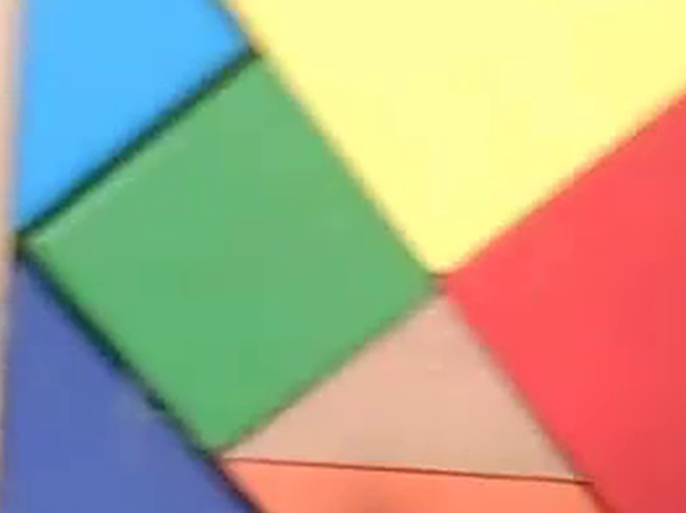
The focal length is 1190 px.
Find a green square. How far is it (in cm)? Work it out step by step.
Position in the image: (226, 255)
Endpoints: (117, 351), (346, 171)
Size in the image = √((346 - 117)² + (351 - 171)²) = 291 px
True size ≈ 4.0 cm
Depth = focal length · true size / size in the image = 1190 · 4.0 / 291 = 16.4 cm
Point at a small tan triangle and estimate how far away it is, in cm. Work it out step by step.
Position in the image: (422, 401)
Endpoints: (401, 467), (411, 315)
Size in the image = √((411 - 401)² + (467 - 315)²) = 152 px
True size ≈ 2.3 cm
Depth = focal length · true size / size in the image = 1190 · 2.3 / 152 = 18.0 cm
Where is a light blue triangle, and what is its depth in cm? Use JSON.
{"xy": [126, 32], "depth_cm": 14.9}
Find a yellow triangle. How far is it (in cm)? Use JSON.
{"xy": [475, 6], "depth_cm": 15.5}
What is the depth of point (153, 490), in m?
0.172
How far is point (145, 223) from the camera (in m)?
0.158
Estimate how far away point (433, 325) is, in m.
0.171
